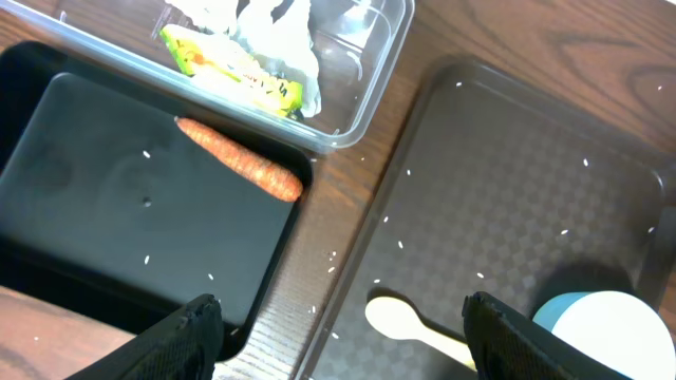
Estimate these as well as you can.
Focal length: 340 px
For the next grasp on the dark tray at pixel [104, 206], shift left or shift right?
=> left
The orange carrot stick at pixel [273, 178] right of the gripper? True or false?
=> false
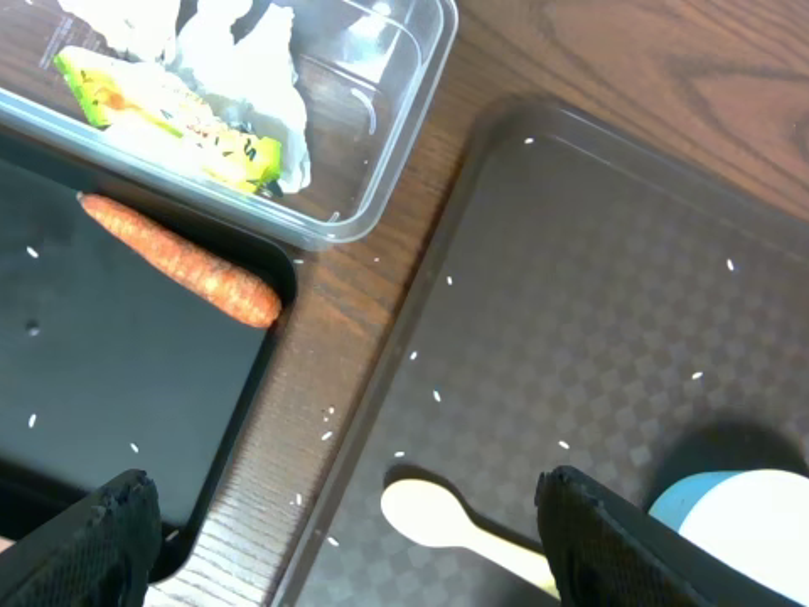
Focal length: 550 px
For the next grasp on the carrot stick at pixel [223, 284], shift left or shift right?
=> left
